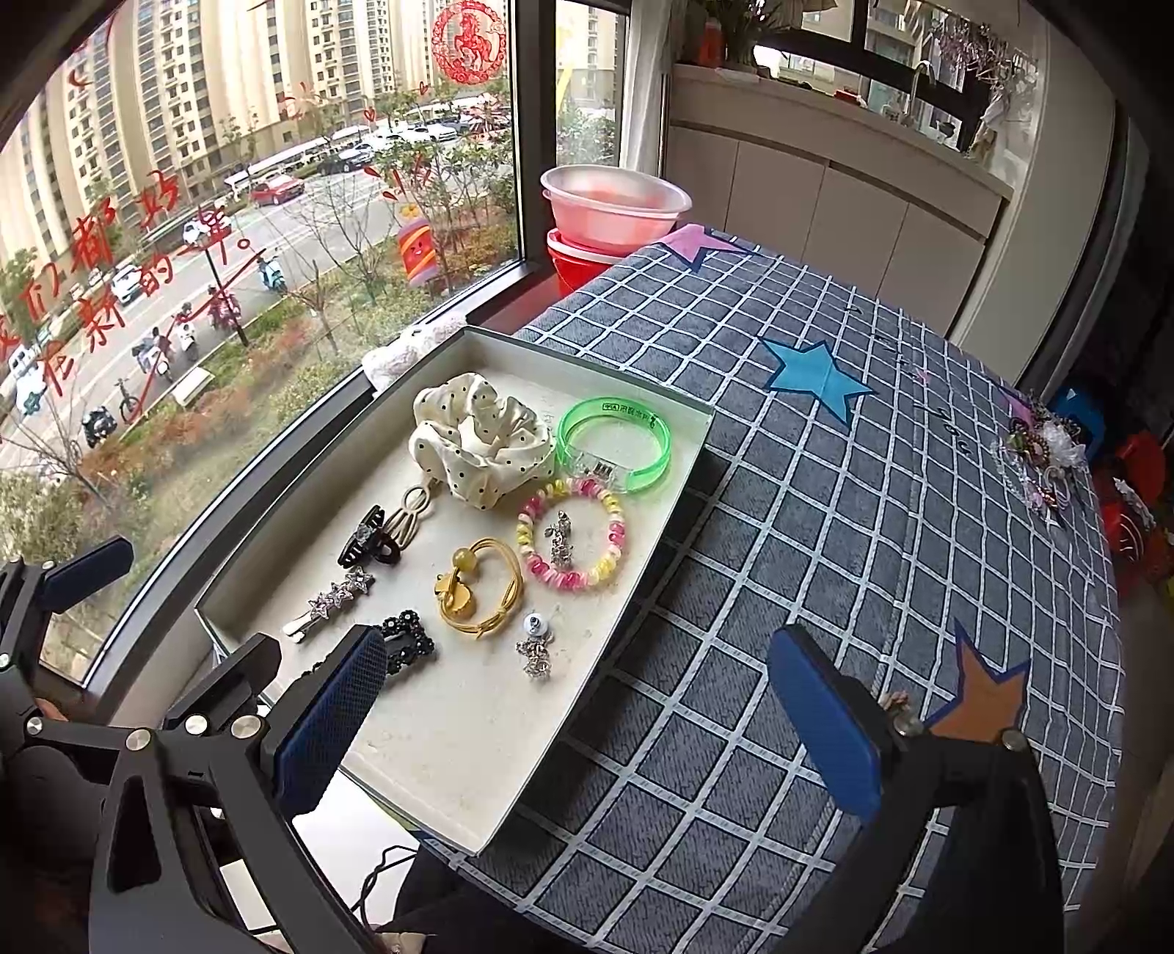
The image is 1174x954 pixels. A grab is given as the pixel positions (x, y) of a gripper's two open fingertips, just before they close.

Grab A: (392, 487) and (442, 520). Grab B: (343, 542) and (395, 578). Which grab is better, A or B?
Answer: B

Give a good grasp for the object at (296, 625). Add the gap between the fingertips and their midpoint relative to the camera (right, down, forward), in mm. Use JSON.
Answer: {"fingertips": [[333, 540], [407, 581]], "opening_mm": 62, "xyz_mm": [-124, 35, 249]}

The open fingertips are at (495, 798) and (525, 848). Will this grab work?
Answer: No

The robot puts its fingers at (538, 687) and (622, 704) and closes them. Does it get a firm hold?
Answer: Yes

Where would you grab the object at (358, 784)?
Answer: [[569, 654], [614, 696]]

